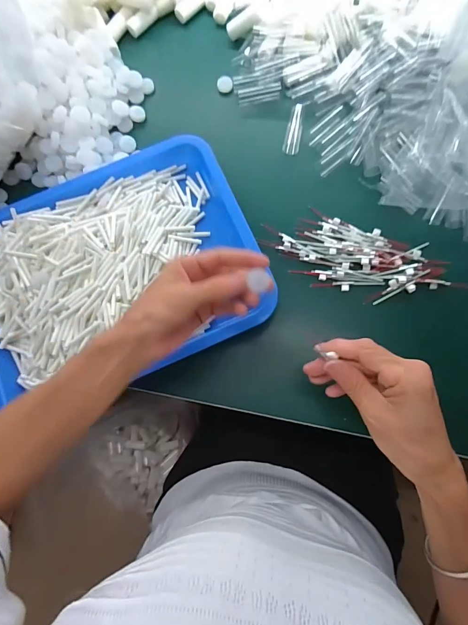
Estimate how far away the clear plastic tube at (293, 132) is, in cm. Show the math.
Endpoints: (301, 103), (289, 155)
Real size ≈ 6.9 cm
Size in the image = √((301 − 289)² + (155 − 103)²) = 53 px
Focal length ≈ 330 px
Distance = focal length × real size ÷ size in the image = 330 × 6.9 ÷ 53 = 43.0 cm
